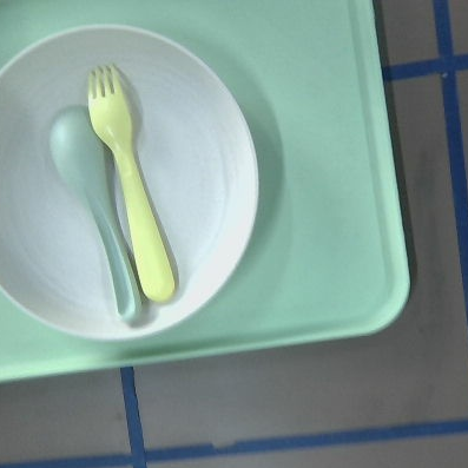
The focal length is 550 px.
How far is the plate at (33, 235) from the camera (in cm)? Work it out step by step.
Actual size ≈ 20.0 cm
Edge pixels: (108, 26), (108, 338)
Size in the image = 338 - 26 = 312 px
Distance = focal length * actual size / size in the image = 550 * 20.0 / 312 = 35.3 cm
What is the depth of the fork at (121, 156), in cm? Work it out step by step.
Actual size ≈ 16.0 cm
Edge pixels: (98, 67), (159, 301)
Size in the image = sqrt((159 - 98)^2 + (301 - 67)^2) = 242 px
Distance = focal length * actual size / size in the image = 550 * 16.0 / 242 = 36.4 cm
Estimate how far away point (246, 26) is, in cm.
36.3
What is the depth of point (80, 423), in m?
0.386
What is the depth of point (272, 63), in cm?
36.3
